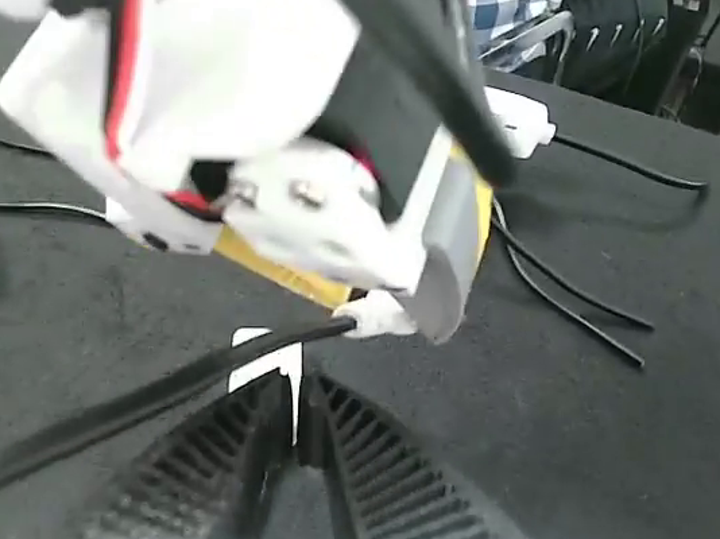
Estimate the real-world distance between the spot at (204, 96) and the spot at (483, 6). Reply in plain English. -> It's about 73.5 cm.
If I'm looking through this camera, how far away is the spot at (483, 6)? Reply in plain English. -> 73.3 cm, roughly.
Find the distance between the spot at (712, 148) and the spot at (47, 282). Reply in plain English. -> Close to 38.2 cm.
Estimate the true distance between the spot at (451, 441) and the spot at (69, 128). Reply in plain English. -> My estimate is 20.4 cm.
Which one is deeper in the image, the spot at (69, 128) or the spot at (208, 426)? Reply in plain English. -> My answer is the spot at (208, 426).
